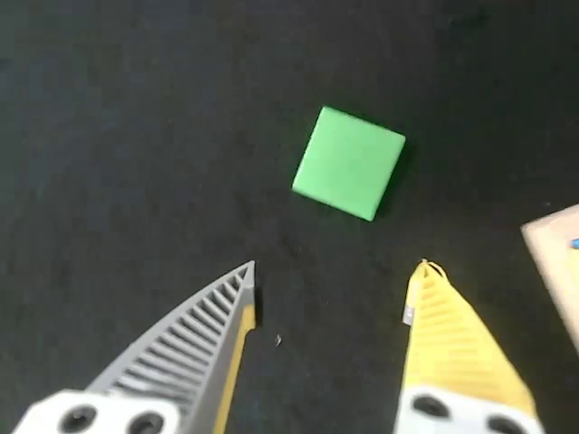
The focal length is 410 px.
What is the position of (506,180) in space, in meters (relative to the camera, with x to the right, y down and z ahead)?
(0.085, -0.012, 0.157)

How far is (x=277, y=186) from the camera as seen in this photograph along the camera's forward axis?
176 mm

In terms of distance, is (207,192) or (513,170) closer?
(513,170)

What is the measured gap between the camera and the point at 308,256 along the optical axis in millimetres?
175

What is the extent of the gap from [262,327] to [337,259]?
46 mm

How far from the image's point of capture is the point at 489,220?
15.9 centimetres

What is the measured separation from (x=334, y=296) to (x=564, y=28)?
5.24 inches

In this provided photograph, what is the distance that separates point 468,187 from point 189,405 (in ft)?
0.426

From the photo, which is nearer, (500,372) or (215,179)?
(500,372)

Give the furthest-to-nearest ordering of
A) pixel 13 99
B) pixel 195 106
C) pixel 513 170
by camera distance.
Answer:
1. pixel 13 99
2. pixel 195 106
3. pixel 513 170

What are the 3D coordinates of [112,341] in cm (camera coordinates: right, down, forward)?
(-8.1, 6.2, 19.9)

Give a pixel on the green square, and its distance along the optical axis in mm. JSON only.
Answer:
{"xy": [350, 163], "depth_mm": 160}

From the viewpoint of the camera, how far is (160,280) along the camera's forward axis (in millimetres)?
191

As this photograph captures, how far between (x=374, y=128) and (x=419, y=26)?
0.044 metres

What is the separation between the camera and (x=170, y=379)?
83mm

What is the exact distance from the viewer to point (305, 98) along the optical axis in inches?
6.73

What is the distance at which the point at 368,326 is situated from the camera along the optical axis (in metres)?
0.172

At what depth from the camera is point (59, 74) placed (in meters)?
0.195
